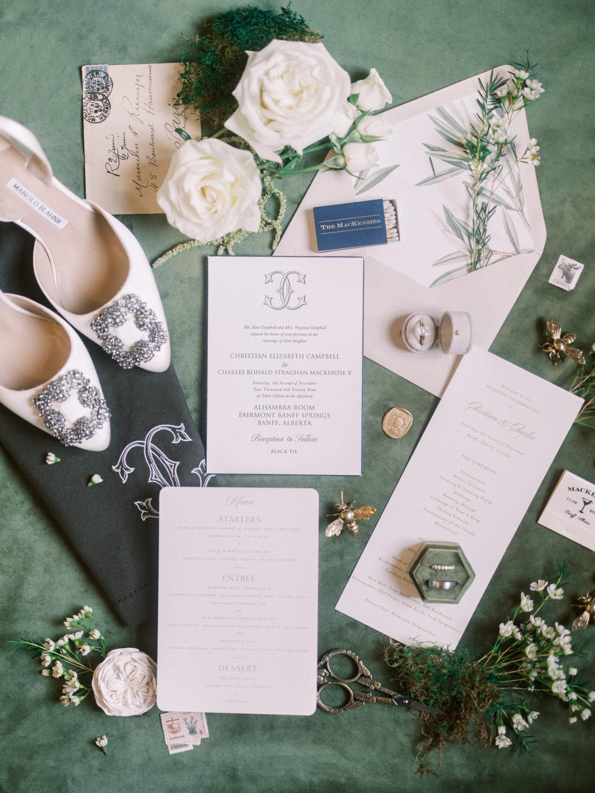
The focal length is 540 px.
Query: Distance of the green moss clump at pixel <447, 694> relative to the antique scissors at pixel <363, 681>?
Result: about 6.5 cm
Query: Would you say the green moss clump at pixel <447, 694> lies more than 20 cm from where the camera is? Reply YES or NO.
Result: YES
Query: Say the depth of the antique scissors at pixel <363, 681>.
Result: about 43.7 cm
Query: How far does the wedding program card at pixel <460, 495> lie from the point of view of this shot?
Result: about 43.7 cm
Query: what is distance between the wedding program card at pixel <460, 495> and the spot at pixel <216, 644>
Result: about 22.8 cm
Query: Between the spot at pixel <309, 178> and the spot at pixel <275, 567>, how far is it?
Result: about 31.2 cm
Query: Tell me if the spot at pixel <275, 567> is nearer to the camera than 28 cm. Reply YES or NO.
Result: NO
